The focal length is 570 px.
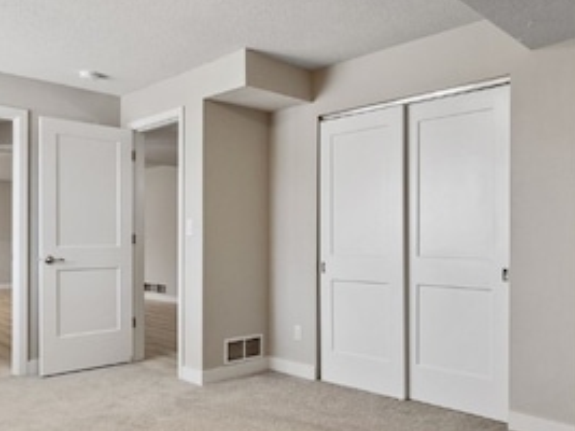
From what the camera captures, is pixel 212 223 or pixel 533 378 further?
pixel 212 223

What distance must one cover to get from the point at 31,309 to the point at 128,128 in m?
1.82

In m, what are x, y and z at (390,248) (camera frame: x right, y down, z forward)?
(0.76, 0.25, 4.12)

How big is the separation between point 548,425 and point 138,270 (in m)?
3.74

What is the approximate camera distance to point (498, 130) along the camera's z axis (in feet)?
11.7

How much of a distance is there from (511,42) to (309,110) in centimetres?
175

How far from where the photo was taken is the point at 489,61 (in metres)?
3.59

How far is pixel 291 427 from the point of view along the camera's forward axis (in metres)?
3.41

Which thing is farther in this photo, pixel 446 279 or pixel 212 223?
pixel 212 223

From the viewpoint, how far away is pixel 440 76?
3851 millimetres

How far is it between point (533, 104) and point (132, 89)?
11.5 feet

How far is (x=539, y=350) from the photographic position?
129 inches

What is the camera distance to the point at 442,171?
3857mm

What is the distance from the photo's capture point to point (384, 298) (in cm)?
417

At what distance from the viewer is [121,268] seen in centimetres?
524

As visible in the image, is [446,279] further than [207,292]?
No

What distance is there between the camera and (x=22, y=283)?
4803mm

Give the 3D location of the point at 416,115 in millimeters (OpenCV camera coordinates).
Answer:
(911, -690, 4002)

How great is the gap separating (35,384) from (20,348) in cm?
47

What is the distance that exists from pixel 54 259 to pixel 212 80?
1.97m

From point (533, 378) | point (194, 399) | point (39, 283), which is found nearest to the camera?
point (533, 378)

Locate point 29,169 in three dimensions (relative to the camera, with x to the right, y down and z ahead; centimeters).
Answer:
(-215, -37, 488)

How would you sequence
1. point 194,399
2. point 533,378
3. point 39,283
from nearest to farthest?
point 533,378 < point 194,399 < point 39,283
